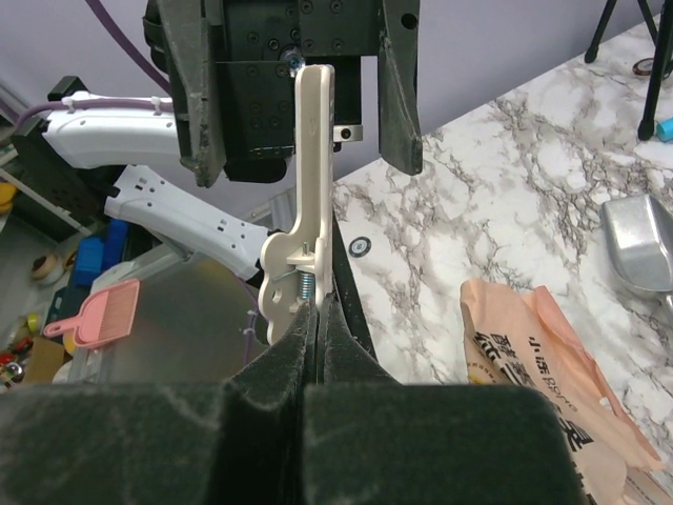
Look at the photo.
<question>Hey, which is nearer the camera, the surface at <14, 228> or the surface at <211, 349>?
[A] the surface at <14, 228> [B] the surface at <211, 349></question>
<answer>[B]</answer>
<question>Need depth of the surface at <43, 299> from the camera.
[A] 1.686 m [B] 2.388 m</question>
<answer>[B]</answer>
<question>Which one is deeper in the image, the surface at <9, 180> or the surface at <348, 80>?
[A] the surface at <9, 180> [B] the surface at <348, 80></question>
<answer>[A]</answer>
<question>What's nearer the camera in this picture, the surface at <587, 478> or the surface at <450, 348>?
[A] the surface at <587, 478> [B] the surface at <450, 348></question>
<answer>[A]</answer>
